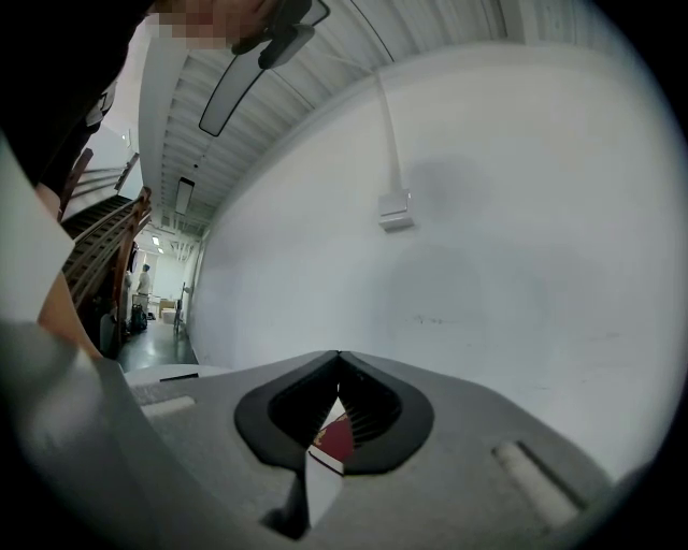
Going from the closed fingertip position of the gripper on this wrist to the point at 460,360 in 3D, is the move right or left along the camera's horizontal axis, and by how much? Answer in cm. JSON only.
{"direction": "right", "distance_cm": 24.0}

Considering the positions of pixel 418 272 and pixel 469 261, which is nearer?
pixel 469 261

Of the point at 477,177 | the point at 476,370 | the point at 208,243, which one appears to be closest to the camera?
the point at 476,370

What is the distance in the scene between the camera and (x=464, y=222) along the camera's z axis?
0.296 m

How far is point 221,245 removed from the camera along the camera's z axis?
1469 mm

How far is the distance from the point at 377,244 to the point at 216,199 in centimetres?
304.2

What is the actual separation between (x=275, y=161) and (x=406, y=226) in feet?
3.925

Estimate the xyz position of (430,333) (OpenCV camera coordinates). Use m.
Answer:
(0.185, 0.130, 0.301)

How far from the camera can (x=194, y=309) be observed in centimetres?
223.4

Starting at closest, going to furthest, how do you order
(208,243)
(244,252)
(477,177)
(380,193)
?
(477,177) < (380,193) < (244,252) < (208,243)

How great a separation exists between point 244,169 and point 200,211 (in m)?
1.667

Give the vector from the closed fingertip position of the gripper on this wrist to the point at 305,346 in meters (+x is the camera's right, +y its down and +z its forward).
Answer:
(-0.110, 0.194, 0.392)

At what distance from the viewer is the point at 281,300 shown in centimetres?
62.5

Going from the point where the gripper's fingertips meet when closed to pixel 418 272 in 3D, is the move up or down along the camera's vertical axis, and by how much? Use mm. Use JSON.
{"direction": "up", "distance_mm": 51}

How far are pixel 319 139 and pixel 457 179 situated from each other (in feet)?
2.505

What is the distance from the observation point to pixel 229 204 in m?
1.731

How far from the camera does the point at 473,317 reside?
257 mm

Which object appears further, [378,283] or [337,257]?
[337,257]

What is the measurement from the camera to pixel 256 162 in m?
1.452

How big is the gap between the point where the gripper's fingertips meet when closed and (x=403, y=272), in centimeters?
30.3

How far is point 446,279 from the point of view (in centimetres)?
30.4

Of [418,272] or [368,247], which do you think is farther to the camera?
[368,247]

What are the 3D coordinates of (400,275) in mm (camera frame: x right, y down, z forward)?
(138, 10, 367)

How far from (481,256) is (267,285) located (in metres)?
0.774

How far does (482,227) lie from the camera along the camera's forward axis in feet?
0.893

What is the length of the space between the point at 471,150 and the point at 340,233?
445 mm

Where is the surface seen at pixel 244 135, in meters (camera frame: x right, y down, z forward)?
(-0.957, -1.342, 1.178)
